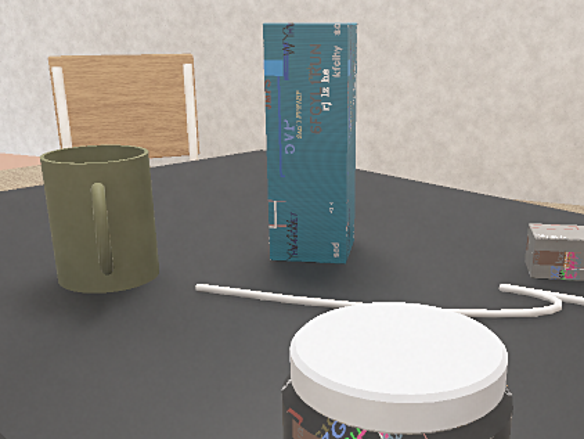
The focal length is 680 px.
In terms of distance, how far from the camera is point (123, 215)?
55.0 cm

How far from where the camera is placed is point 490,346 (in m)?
0.24

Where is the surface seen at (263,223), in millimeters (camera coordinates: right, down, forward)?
(-31, 5, 746)

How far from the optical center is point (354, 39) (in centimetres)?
61.3

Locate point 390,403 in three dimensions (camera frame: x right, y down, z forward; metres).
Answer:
(0.031, 0.058, 0.210)

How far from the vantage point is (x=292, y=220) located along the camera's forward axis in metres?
0.61

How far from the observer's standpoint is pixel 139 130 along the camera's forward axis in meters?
2.18

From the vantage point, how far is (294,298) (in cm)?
52.6

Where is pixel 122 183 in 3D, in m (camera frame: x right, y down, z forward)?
(-0.132, -0.027, 0.545)

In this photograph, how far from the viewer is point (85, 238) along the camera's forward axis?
0.55 metres

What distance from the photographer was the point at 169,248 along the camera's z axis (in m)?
0.67

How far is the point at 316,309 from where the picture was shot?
0.52m

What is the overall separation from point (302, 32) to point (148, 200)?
0.609ft
